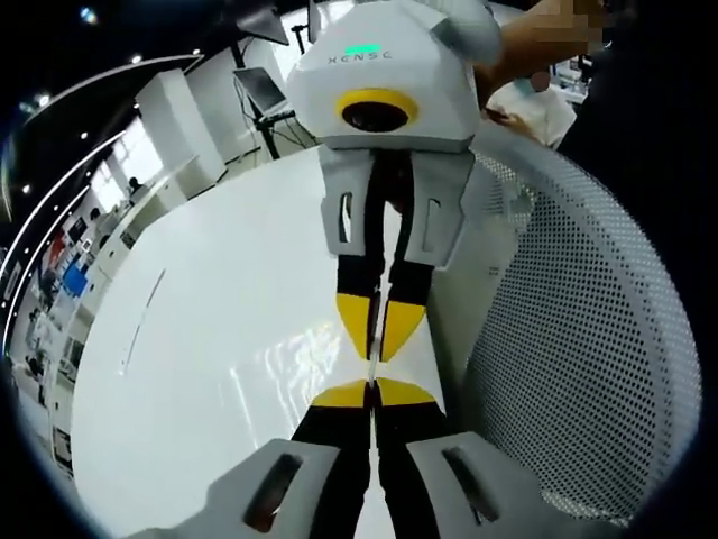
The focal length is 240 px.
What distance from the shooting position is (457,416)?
16.7 cm

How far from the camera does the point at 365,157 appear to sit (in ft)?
0.350

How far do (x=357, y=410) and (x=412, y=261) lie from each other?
7.2 cm

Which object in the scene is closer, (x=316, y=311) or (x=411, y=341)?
(x=411, y=341)

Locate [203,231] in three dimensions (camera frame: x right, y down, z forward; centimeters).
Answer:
(-41.6, -9.8, 50.4)

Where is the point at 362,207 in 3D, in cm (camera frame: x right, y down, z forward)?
(-0.1, -3.1, 11.5)

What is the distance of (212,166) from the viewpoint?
3285mm

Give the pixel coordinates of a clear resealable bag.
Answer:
[294,365]

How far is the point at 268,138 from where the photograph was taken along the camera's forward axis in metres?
0.849

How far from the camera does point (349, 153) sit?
0.354 ft

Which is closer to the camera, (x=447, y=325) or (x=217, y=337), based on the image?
(x=447, y=325)

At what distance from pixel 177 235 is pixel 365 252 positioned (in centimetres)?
73.9

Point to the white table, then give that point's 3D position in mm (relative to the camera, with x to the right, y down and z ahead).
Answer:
[202, 337], at (-241, 99, 281)

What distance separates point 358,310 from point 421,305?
0.036 meters

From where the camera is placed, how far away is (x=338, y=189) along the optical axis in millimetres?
116

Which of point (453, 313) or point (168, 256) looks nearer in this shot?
point (453, 313)

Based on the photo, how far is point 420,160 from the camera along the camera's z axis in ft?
0.325

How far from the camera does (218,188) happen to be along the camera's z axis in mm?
720

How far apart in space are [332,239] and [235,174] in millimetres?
4160
